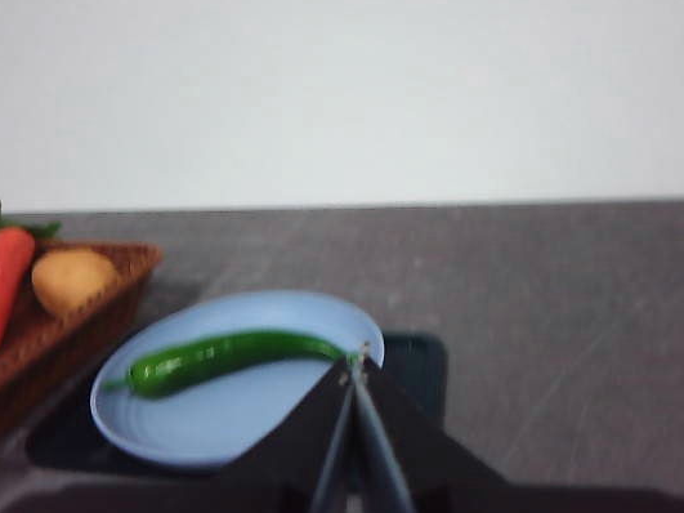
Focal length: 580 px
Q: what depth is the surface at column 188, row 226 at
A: Seen from the camera, the surface at column 188, row 226 lies at a depth of 77.6 centimetres.
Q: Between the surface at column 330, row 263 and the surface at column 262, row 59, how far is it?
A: Measured in 3D, the distance from the surface at column 262, row 59 to the surface at column 330, row 263 is 28.9 centimetres.
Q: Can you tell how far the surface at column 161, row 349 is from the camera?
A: Looking through the camera, the surface at column 161, row 349 is about 44.6 centimetres away.
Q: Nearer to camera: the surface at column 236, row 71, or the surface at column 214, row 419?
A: For the surface at column 236, row 71 versus the surface at column 214, row 419, closer to the camera is the surface at column 214, row 419.
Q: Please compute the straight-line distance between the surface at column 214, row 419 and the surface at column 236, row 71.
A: The 3D distance between the surface at column 214, row 419 and the surface at column 236, row 71 comes to 49.4 centimetres.
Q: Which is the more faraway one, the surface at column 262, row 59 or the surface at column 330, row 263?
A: Of the surface at column 262, row 59 and the surface at column 330, row 263, the one sitting further away is the surface at column 262, row 59.
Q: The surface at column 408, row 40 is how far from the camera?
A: The depth of the surface at column 408, row 40 is 68.9 centimetres.
